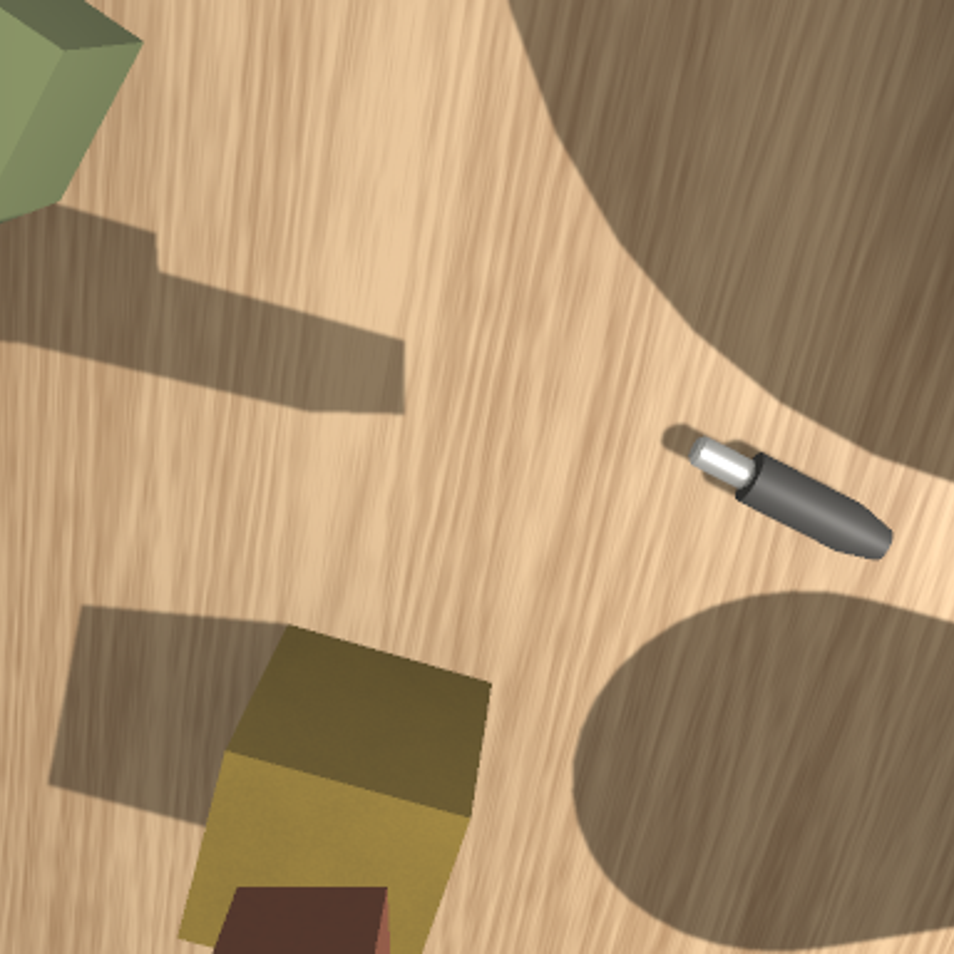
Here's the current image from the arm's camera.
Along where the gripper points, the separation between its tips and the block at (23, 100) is 80 mm.
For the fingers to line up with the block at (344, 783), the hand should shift 50 mm to the left.
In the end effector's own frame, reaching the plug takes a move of 25 mm to the right, 4 mm up and 98 mm forward.
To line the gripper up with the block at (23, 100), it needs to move 87 mm to the left.
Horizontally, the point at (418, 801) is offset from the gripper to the left.
